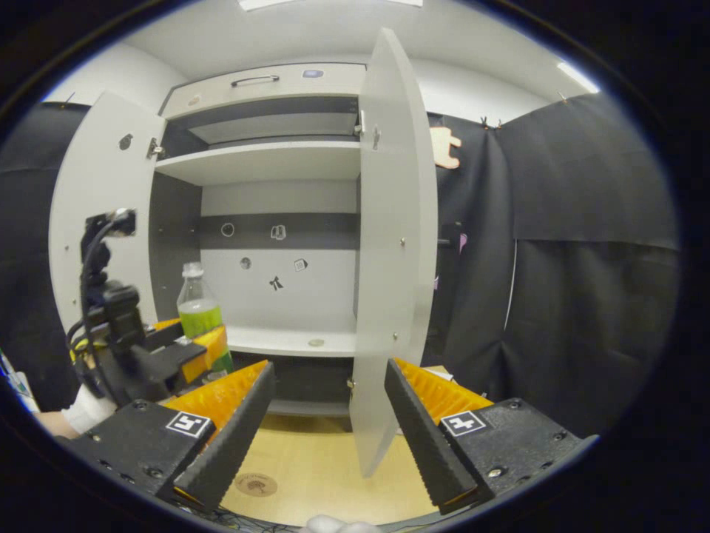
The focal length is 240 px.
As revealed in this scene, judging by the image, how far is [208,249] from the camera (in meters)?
0.669

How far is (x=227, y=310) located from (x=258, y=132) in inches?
26.10

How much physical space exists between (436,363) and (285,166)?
116.2 cm

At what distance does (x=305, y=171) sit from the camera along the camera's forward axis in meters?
0.573

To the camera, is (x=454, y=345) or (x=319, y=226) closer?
(x=319, y=226)

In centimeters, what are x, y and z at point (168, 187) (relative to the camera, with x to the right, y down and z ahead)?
(-47.6, -24.2, 44.0)

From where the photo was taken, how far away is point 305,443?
1.472 feet

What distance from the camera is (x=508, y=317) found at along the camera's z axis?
1017mm

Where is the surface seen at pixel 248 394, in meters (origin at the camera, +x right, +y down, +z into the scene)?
(-0.052, 0.074, 0.095)

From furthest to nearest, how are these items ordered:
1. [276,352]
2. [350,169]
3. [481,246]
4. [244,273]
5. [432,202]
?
[481,246]
[244,273]
[350,169]
[276,352]
[432,202]

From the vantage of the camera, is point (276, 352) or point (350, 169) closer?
point (276, 352)

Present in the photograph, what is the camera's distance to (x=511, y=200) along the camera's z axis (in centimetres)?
98.7

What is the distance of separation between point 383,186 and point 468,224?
87.2 centimetres

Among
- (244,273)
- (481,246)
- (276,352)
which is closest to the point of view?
(276,352)

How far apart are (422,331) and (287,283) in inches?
23.04

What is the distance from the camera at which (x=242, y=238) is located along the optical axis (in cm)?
67.9

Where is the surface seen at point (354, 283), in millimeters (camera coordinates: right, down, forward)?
(0, 61, 731)

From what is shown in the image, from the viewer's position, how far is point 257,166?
501 millimetres

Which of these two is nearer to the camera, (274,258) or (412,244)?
(412,244)

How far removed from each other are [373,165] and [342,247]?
1.320 ft

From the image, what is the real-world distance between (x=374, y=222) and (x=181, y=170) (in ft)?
1.659

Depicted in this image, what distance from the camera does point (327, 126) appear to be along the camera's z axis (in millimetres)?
586

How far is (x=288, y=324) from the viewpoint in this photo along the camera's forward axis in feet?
1.974
